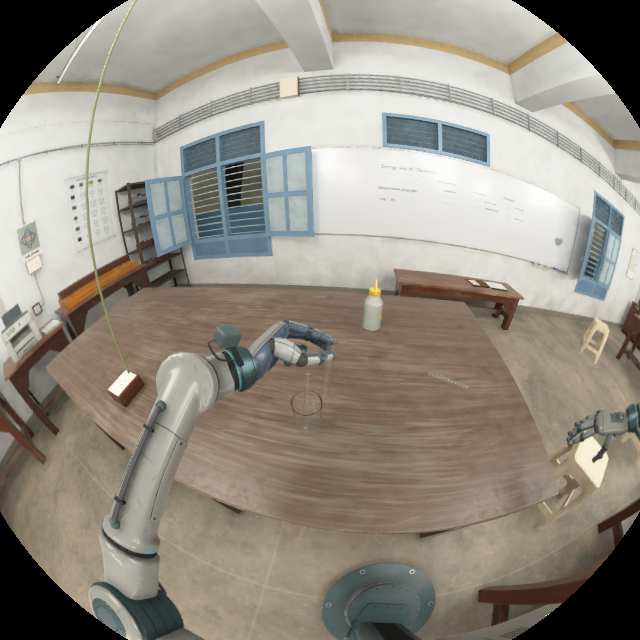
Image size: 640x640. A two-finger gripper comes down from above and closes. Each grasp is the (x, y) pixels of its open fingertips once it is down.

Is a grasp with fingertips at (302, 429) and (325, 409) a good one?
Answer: No

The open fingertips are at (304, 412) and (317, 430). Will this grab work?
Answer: Yes

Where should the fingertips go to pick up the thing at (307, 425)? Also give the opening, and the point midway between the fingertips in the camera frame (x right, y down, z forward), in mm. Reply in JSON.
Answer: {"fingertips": [[288, 417], [324, 421]], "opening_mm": 83, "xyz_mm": [-30, 224, 470]}

